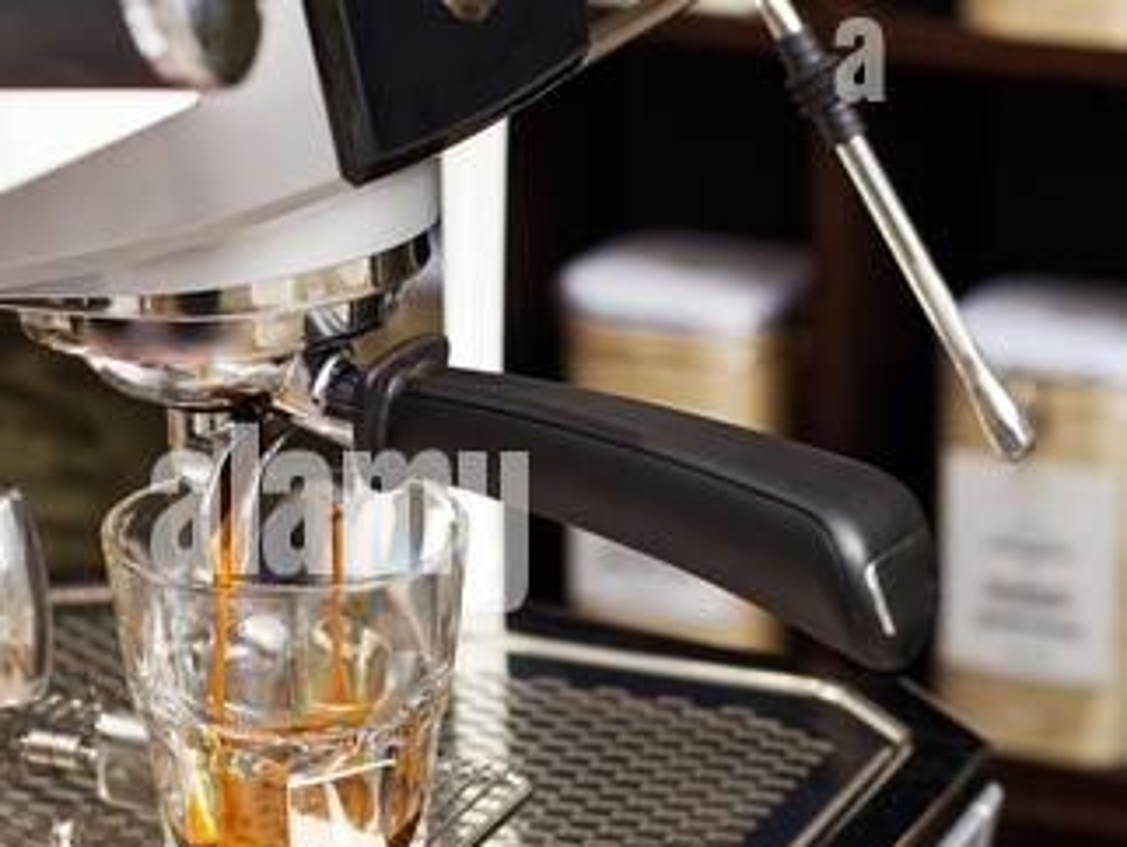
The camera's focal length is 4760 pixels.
Question: Please work out how wide the black portafilter handle located at (687, 495) is.
(a) 2.9 centimetres
(b) 5.2 centimetres
(c) 9.3 centimetres
Answer: a

Question: Distance of the second glass cup located at (292, 691) relative to the black portafilter handle located at (687, 495)?
(a) 12.4 centimetres
(b) 8.9 centimetres
(c) 6.3 centimetres
Answer: a

